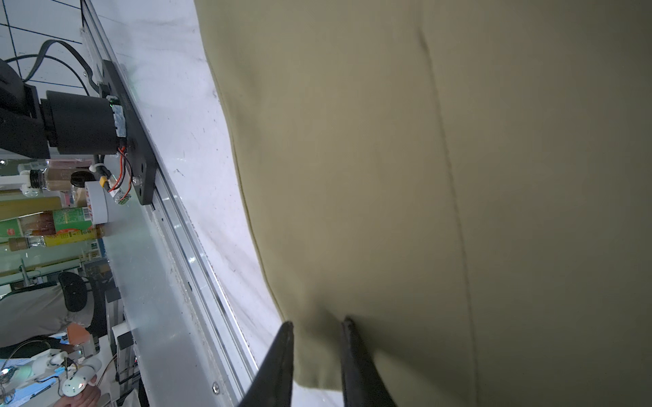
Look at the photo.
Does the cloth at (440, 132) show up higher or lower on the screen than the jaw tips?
higher
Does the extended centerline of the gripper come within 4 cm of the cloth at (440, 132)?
no
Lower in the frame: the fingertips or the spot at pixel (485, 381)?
the spot at pixel (485, 381)
